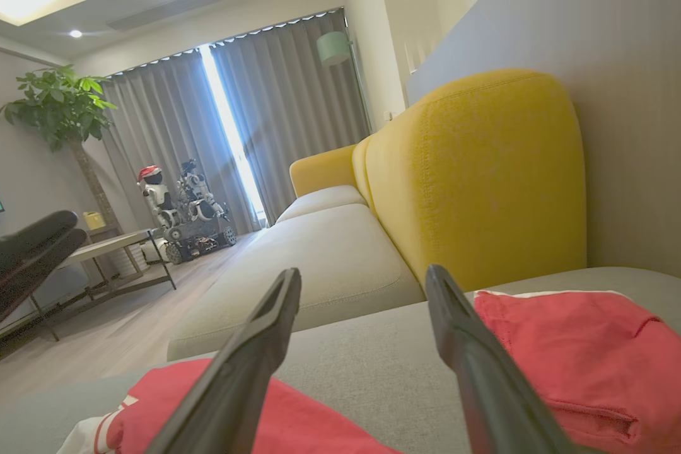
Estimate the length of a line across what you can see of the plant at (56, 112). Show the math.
True span ≈ 65.2 cm
Endpoints: (43, 138), (77, 75)
Apparent span = √((77 - 43)² + (138 - 75)²) = 72 px
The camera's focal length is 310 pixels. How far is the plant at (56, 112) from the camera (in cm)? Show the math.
Distance from the camera = focal length · true span / apparent span = 310 · 65.2 / 72 = 280.7 cm
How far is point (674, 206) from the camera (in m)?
0.41
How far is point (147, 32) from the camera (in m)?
3.23
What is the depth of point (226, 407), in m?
0.06
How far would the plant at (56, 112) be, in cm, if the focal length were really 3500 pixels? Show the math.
Distance from the camera = focal length · true span / apparent span = 3500 · 65.2 / 72 = 3169.4 cm
